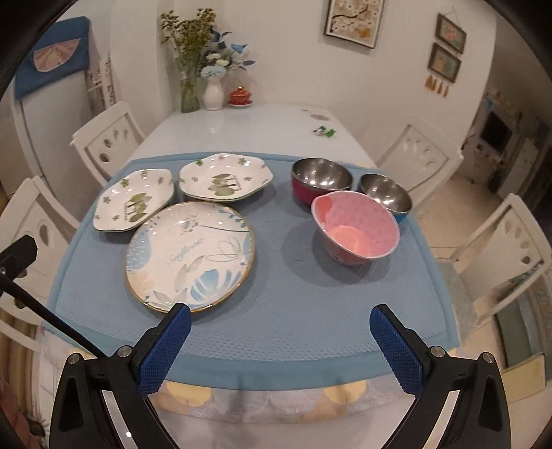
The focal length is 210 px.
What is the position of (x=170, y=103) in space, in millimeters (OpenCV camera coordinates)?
(-498, -659, 730)

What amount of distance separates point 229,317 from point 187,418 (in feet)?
0.486

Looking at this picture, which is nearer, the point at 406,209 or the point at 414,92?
the point at 406,209

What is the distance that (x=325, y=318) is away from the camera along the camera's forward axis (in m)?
0.269

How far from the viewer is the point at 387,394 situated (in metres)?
0.204

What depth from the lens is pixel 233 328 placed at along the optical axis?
0.249 metres

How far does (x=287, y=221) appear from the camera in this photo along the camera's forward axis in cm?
37.2

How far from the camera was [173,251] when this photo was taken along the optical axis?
0.991 feet

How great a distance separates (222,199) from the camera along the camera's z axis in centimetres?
35.3

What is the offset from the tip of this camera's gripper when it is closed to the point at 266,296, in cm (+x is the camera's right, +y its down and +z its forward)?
(-1.7, 3.2, 15.4)

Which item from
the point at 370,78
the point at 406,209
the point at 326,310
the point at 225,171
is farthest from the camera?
the point at 370,78

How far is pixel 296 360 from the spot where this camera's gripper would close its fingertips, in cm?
14.6

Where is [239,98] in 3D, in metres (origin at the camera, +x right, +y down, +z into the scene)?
(-0.170, -0.646, 0.768)

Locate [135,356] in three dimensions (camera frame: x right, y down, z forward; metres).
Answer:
(-0.054, 0.042, 0.059)

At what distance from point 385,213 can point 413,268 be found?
0.393 ft

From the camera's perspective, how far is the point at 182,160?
474mm

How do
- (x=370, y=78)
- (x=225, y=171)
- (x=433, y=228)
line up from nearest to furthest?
(x=225, y=171) < (x=370, y=78) < (x=433, y=228)

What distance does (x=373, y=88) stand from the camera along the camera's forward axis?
2.625ft

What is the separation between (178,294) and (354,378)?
0.256 meters

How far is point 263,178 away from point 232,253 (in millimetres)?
181

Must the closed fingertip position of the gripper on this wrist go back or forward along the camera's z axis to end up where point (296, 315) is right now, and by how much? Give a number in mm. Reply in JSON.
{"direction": "forward", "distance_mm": 140}

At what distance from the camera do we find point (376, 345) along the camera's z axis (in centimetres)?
24.6

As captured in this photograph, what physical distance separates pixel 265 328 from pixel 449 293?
0.857 metres

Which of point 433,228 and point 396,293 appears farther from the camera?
point 433,228

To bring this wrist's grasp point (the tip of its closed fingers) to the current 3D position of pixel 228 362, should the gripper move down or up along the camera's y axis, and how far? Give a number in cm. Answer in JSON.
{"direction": "down", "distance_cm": 10.3}

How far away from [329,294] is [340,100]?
1025mm

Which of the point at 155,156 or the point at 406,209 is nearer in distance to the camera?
the point at 406,209
